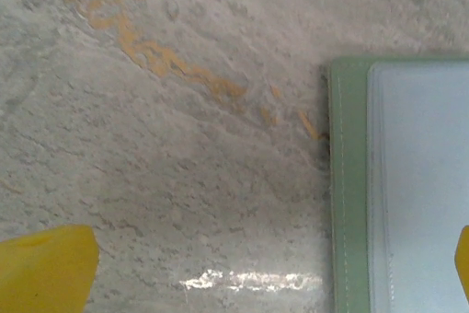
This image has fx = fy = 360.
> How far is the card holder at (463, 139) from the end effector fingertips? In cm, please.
9.3 cm
